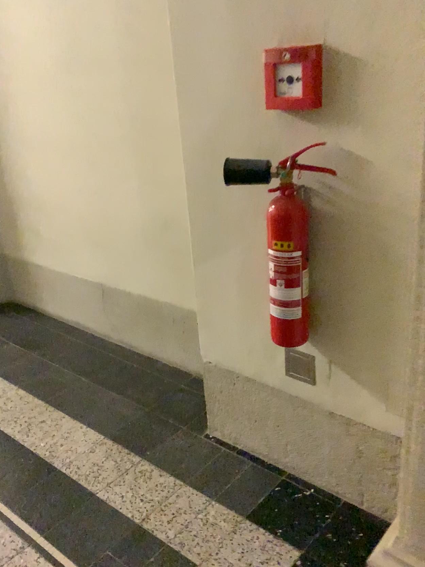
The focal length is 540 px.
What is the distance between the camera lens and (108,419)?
209 cm

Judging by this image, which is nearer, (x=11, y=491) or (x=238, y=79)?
(x=238, y=79)

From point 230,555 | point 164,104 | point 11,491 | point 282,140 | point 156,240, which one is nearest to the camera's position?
point 282,140

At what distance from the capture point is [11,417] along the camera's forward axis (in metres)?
2.16

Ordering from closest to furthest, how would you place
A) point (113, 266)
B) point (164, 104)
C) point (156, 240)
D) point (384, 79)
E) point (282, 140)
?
point (384, 79), point (282, 140), point (164, 104), point (156, 240), point (113, 266)

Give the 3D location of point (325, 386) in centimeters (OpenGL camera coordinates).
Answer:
(32, -29, -153)

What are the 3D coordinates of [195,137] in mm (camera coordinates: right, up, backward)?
(-48, 409, -1535)

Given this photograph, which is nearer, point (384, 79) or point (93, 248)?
point (384, 79)

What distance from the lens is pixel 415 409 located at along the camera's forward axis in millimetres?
971

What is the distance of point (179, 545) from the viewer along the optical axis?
5.00 ft

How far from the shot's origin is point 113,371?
2.42 metres

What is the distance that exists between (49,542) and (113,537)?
182 mm

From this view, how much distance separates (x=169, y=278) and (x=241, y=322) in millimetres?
649

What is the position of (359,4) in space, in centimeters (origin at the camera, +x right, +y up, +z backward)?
(30, 57, -112)

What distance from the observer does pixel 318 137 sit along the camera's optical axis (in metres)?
1.28

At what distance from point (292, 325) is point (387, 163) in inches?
19.2

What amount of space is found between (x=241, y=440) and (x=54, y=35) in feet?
5.66

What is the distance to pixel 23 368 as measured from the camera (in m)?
2.50

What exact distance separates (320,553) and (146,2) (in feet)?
5.81

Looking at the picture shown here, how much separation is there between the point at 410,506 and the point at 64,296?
218 cm

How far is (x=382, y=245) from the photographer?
1268mm

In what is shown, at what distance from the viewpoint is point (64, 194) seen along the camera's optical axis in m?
2.54

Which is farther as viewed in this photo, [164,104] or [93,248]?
[93,248]
